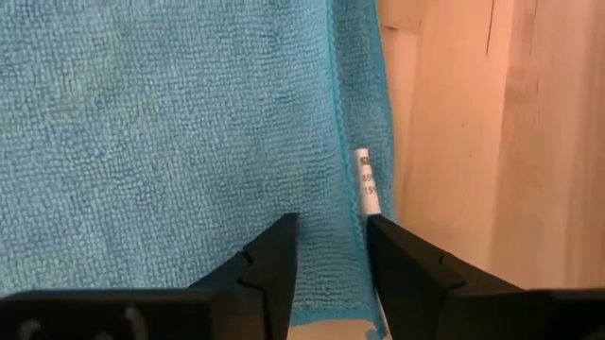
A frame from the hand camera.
What's the distance to the surface at (184, 68) from the camera position in millimeters? No need to be exact. Return JSON. -> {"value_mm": 103}
What distance is the surface at (142, 259) from the camera at in millimeters? No need to be exact. Return JSON. -> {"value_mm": 100}
Please tell me the depth of the surface at (252, 157) as seen from the camera. Answer in millimeters. No need to be exact. Return JSON. -> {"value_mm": 109}
So how far away from us is the surface at (362, 314) in this picture in millimeters? No need to be exact. Return JSON. -> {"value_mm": 115}
What depth does the camera see the surface at (398, 59) at in millimeters? No need to be exact. Return JSON. -> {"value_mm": 122}
What depth does the camera see the surface at (192, 168) at in millimeters? No need to be exact. Return JSON. -> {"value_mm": 104}
I'm checking: the surface at (384, 42) further than 51 millimetres from the camera? Return JSON. -> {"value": true}
Now find how far the surface at (252, 157) is from the surface at (184, 68). Answer in millimeters. No need to be exact. Return JSON. -> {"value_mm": 38}
